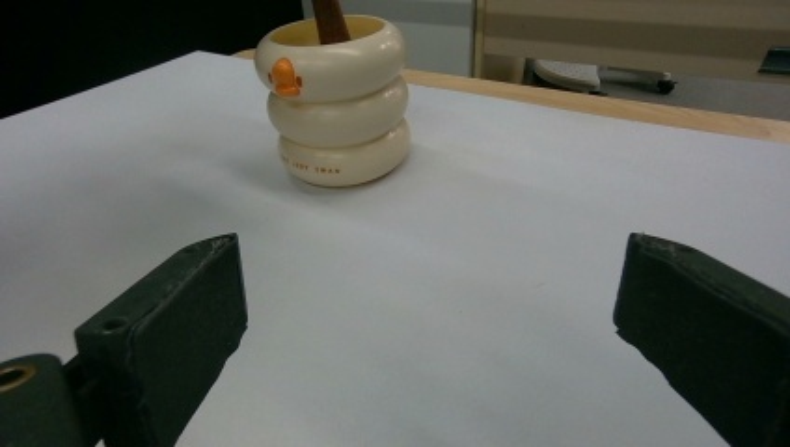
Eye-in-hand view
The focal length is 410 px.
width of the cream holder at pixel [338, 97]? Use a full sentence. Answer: The width across the cream holder at pixel [338, 97] works out to 3.7 inches.
